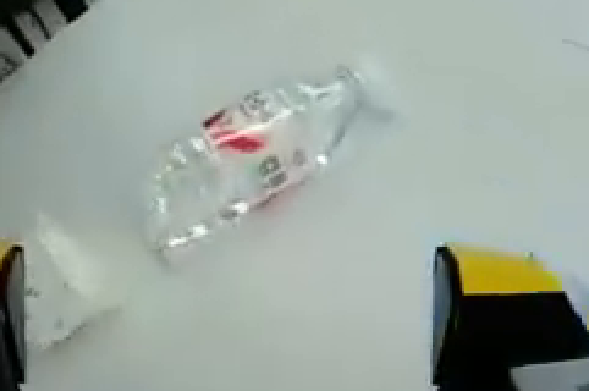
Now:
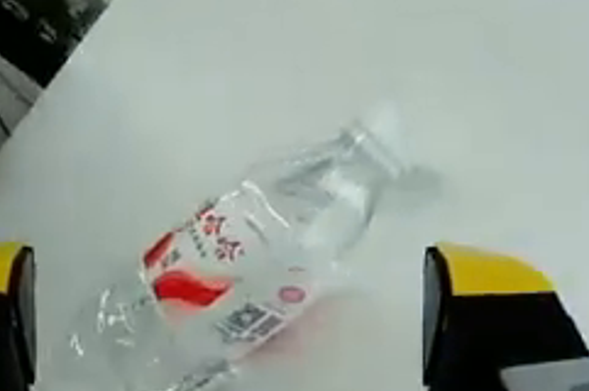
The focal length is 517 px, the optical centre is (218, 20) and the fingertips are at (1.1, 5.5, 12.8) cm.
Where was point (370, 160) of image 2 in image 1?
[359, 87]
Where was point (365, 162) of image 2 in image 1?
[354, 90]
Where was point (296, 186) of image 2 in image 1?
[307, 94]
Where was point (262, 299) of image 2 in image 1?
[281, 155]
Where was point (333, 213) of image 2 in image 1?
[332, 113]
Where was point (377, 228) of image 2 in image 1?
[347, 141]
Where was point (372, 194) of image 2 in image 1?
[350, 114]
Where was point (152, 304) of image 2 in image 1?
[201, 147]
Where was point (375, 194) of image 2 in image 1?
[351, 115]
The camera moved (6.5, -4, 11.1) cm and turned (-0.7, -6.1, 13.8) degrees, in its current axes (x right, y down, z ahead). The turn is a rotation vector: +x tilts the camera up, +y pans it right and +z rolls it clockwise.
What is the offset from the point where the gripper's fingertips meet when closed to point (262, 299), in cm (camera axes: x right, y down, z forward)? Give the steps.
In image 1: (281, 155)
Lens distortion: too large to triangulate
Estimated depth ≈ 16.0 cm
Right of the camera ≈ 1.5 cm
Down from the camera ≈ 9.7 cm
From the fingertips = (right, down, depth) − fingertips = (1.5, 9.7, 16.0) − (1.1, 5.5, 12.8) = (0.4, 4.2, 3.2) cm
Would closing now pinch that exact spot? no
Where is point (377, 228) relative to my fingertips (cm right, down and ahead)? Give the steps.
In image 1: (347, 141)
Lens distortion: too large to triangulate
Estimated depth ≈ 19.5 cm
Right of the camera ≈ 6.6 cm
Down from the camera ≈ 8.6 cm
From the fingertips = (right, down, depth) − fingertips = (6.6, 8.6, 19.5) − (1.1, 5.5, 12.8) = (5.5, 3.1, 6.7) cm
Would closing now pinch that exact spot? no
